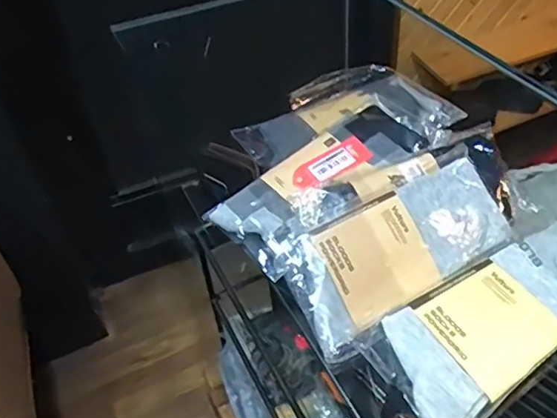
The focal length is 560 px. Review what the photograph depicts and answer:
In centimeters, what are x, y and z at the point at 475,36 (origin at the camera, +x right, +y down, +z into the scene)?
(63.2, -55.3, 174.7)

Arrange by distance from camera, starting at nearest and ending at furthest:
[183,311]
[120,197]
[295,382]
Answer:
1. [295,382]
2. [120,197]
3. [183,311]

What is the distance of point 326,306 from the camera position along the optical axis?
0.402 metres

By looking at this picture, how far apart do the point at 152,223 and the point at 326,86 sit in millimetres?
1228

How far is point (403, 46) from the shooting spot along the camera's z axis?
1.695 meters

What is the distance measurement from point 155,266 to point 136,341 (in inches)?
9.37

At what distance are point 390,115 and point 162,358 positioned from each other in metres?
1.375

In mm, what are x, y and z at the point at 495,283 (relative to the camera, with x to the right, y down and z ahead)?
(160, 55, 408)

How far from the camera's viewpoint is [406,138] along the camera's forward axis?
0.502 meters

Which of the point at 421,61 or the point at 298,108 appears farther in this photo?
the point at 421,61

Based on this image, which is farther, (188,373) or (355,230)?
(188,373)

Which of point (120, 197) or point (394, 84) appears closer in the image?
point (394, 84)

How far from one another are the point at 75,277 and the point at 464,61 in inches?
54.00

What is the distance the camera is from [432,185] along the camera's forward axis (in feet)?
1.435

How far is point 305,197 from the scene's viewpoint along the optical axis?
0.452 metres

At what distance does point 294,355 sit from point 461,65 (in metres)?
1.176

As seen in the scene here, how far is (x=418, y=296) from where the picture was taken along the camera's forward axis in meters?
0.406

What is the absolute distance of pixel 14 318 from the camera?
1362 millimetres

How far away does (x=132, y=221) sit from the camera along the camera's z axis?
5.530 ft

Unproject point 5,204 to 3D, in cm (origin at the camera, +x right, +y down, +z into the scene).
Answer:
(-63.8, -1.1, 136.6)

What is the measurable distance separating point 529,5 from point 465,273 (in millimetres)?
1704

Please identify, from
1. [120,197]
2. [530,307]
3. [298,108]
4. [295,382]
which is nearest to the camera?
[530,307]

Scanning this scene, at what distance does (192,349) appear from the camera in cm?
171.6
